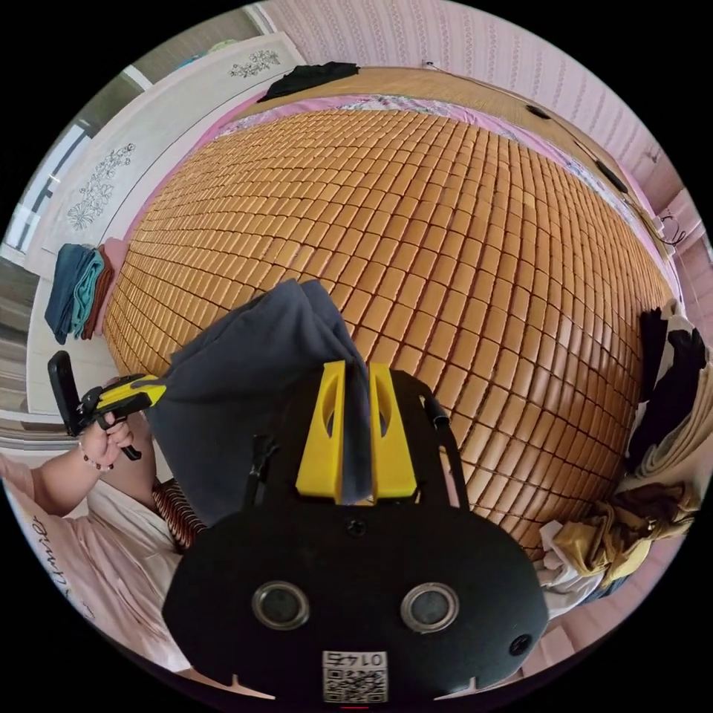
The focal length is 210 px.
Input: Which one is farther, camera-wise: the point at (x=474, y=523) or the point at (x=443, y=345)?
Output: point at (x=443, y=345)
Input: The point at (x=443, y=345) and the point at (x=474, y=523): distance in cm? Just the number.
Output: 18.2
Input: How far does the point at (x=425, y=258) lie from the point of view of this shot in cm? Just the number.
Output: 22.1
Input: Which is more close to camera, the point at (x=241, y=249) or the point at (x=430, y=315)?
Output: point at (x=430, y=315)
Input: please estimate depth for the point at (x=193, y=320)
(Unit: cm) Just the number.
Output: 26.2
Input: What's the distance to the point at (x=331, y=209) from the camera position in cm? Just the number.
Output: 25.1
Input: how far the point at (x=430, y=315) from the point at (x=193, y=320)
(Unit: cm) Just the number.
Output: 33.4
